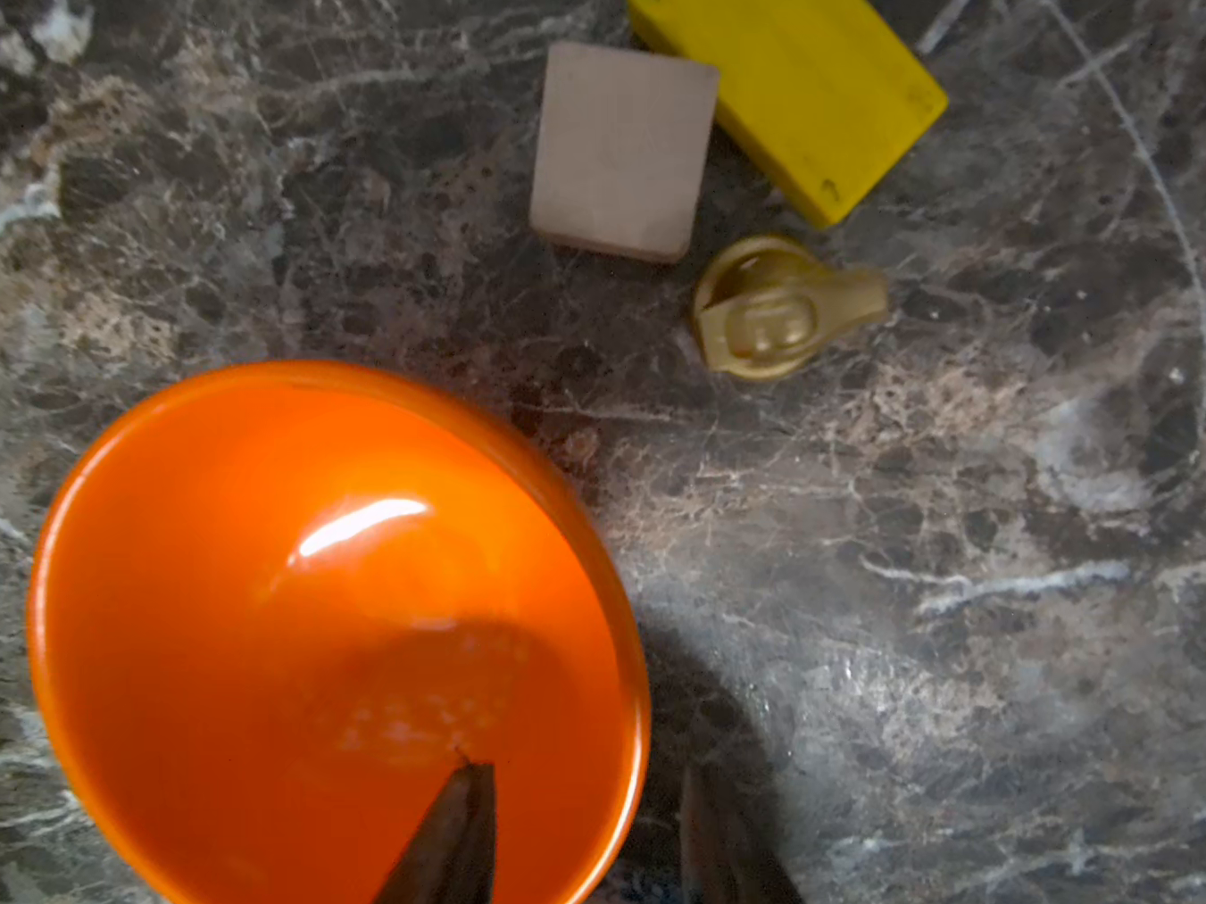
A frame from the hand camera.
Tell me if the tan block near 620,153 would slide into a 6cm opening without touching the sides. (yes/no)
Yes.
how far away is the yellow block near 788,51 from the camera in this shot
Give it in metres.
0.114
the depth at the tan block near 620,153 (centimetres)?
10.7
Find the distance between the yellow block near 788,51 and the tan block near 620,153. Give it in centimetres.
3.9
